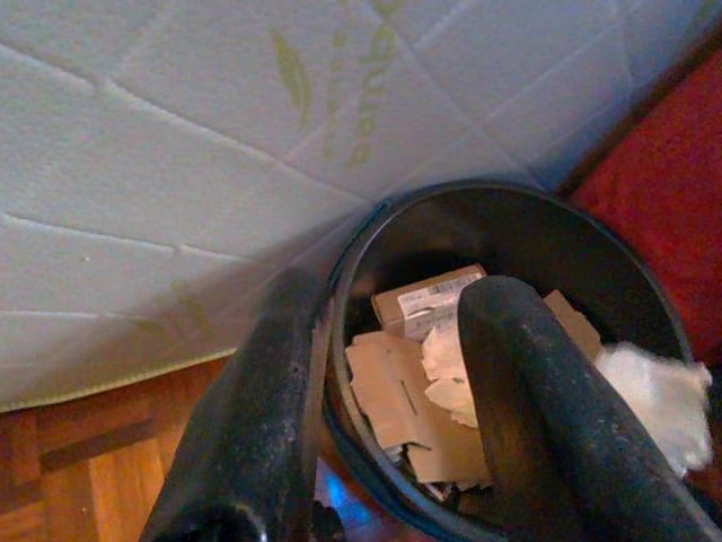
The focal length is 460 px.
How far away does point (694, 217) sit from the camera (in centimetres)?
34.3

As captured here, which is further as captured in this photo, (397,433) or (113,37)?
(397,433)

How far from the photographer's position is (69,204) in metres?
0.253

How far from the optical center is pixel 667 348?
37.5 centimetres

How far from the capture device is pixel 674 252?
0.372 m

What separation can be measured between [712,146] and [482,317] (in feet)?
1.066

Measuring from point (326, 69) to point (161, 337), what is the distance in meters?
0.341

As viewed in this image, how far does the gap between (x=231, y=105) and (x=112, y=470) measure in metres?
0.478

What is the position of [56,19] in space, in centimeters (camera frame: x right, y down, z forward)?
(-11.5, -9.4, 16.8)

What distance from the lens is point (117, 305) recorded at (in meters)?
0.371

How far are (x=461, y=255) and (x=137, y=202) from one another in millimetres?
325

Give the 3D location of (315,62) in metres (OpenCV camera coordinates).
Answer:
(-0.024, -0.105, 0.227)

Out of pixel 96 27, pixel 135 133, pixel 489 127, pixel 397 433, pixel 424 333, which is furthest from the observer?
pixel 424 333

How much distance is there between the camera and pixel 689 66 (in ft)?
1.189

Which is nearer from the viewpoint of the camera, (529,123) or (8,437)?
(529,123)

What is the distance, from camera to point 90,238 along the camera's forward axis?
284 mm

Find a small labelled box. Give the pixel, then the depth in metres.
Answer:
(428,298), 0.479 metres

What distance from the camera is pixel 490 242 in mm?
466
